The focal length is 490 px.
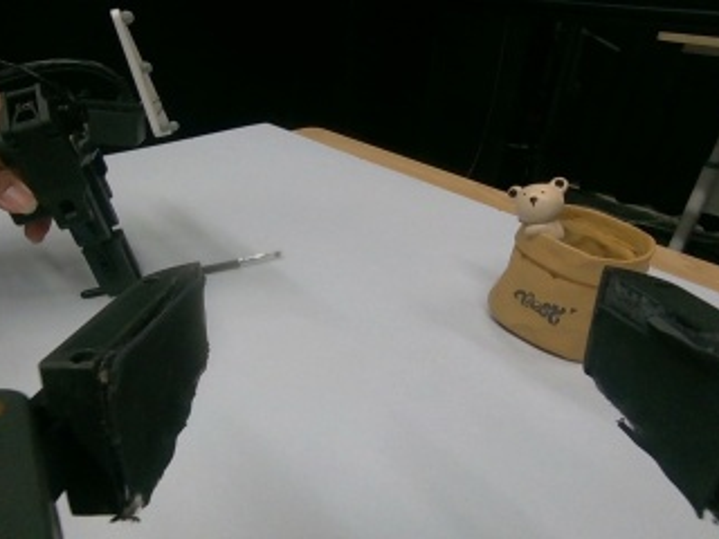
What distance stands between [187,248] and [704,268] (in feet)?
1.565

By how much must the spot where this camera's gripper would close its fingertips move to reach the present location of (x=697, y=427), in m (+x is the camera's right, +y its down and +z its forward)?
(0.042, 0.014, -0.042)

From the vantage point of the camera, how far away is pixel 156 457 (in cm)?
7.4

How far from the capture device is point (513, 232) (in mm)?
465

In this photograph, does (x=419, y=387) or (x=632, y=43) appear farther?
(x=632, y=43)

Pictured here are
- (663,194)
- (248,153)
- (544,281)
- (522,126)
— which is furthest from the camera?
(663,194)

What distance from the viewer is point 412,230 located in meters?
0.457

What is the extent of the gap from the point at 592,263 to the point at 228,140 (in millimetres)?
512

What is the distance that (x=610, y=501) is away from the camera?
0.754ft

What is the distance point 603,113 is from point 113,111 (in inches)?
84.55

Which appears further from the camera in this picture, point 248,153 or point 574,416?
point 248,153

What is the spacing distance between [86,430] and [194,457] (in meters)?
0.192

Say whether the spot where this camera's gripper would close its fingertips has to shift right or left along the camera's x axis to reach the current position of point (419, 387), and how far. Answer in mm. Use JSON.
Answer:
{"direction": "right", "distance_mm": 29}

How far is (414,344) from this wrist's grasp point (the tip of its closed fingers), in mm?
211

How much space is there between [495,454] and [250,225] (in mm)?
293

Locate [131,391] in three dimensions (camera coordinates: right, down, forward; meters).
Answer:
(-0.032, 0.017, 0.067)

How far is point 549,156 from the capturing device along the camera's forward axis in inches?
71.38

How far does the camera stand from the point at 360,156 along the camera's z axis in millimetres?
681

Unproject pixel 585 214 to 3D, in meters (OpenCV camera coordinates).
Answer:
(0.151, -0.037, 0.329)

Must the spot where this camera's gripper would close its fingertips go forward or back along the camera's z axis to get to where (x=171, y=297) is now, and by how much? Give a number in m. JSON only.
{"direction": "back", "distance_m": 0.030}

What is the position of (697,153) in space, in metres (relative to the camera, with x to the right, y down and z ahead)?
(1.277, -0.437, 1.865)

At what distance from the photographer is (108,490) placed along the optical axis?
0.067 m

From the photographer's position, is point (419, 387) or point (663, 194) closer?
point (419, 387)

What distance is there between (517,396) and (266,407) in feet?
0.473

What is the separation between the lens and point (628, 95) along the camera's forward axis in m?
1.926

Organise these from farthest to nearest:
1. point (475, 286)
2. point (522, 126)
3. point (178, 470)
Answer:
1. point (522, 126)
2. point (475, 286)
3. point (178, 470)

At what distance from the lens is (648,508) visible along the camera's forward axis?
0.228 meters
